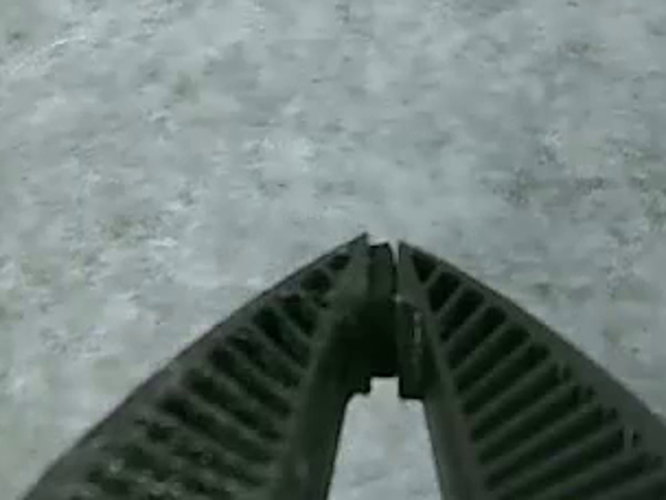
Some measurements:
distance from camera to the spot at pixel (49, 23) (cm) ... 18
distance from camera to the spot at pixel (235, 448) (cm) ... 10
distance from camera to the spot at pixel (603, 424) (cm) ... 10
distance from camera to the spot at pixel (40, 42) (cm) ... 18
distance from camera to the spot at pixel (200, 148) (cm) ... 18
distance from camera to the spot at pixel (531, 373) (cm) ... 11
